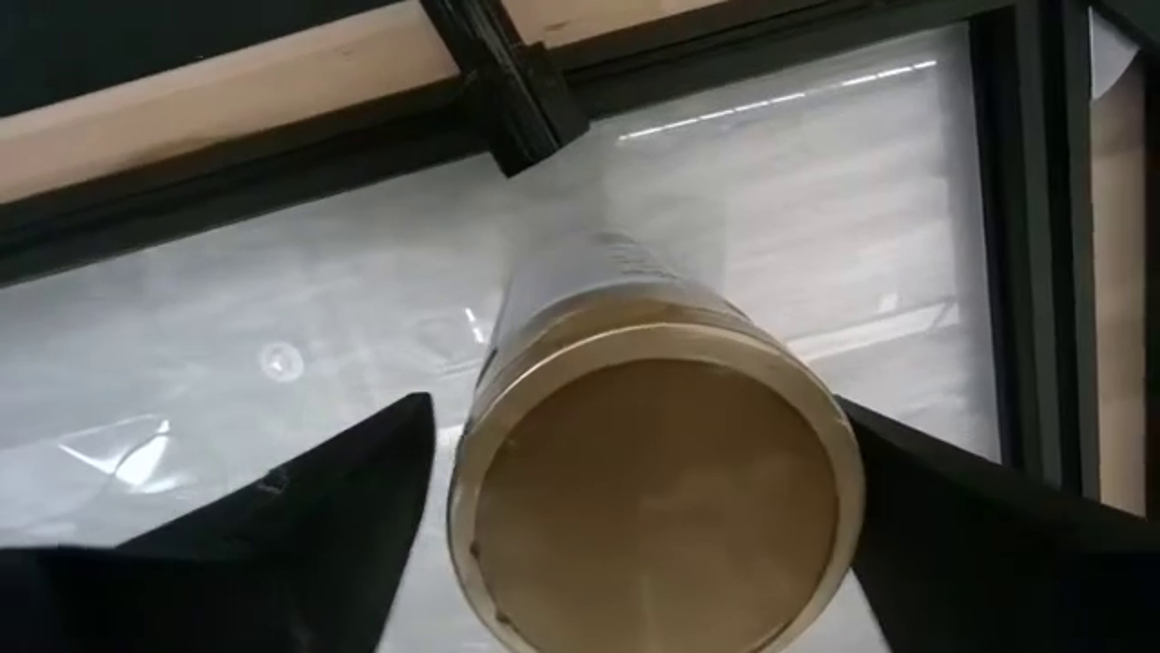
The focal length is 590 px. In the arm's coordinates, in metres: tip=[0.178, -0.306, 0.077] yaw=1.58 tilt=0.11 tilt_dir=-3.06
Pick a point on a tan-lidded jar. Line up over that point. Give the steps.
Tan-lidded jar: at (655, 506)
Going straight down, the gripper lands at: (634, 425)
Offset right in the image ≈ 0.001 m
Offset up in the image ≈ 0.001 m
Image right, in the arm's axes = (cos(yaw), sin(yaw)) = (cos(1.58), sin(1.58)) = (-0.009, 1.000)
Image up, in the arm's axes = (-sin(yaw), cos(yaw)) = (-1.000, -0.009)
Move = offset right × image right + offset up × image up = 0.001 × (-0.009, 1.000) + 0.001 × (-1.000, -0.009) = (-0.001, 0.001) m
Target = tip + move = (0.178, -0.306) + (-0.001, 0.001) = (0.177, -0.305) m
Distance to move = √((-0.001)² + 0.001²) = 0.001 m
Already lined up (within 0.02 m)? 0.001 < 0.02, so yes
